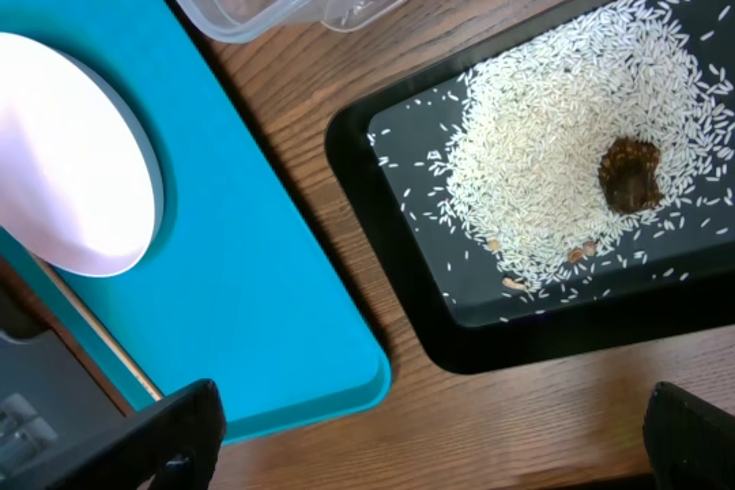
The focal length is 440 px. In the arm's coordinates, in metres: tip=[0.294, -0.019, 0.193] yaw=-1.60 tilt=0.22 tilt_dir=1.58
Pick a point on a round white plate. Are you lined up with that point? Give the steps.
Round white plate: pixel (79, 172)
Going straight down, the gripper lands at: (505, 167)
Gap right in the picture ≈ -0.336 m
Gap up in the picture ≈ -0.027 m
Picture right, in the arm's axes = (cos(yaw), sin(yaw)) = (cos(-1.60), sin(-1.60)) = (-0.029, -1.000)
Picture up, in the arm's axes = (-sin(yaw), cos(yaw)) = (1.000, -0.029)
Move = gap right × picture right + gap up × picture up = -0.336 × (-0.029, -1.000) + (-0.027) × (1.000, -0.029) = (-0.017, 0.337) m
Goal = tip + move = (0.294, -0.019) + (-0.017, 0.337) = (0.277, 0.318) m
Length of the move = √((-0.017)² + 0.337²) = 0.337 m
Lined up (within 0.02 m)? 0.337 ≥ 0.02, so no
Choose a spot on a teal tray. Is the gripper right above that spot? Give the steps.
Teal tray: pixel (232, 311)
Going straight down, the gripper lands at: (505, 167)
Gap right in the picture ≈ -0.224 m
Gap up in the picture ≈ -0.143 m
Picture right, in the arm's axes = (cos(yaw), sin(yaw)) = (cos(-1.60), sin(-1.60)) = (-0.029, -1.000)
Picture up, in the arm's axes = (-sin(yaw), cos(yaw)) = (1.000, -0.029)
Move = gap right × picture right + gap up × picture up = -0.224 × (-0.029, -1.000) + (-0.143) × (1.000, -0.029) = (-0.137, 0.228) m
Goal = tip + move = (0.294, -0.019) + (-0.137, 0.228) = (0.157, 0.209) m
Length of the move = √((-0.137)² + 0.228²) = 0.266 m
Lined up (within 0.02 m)? 0.266 ≥ 0.02, so no
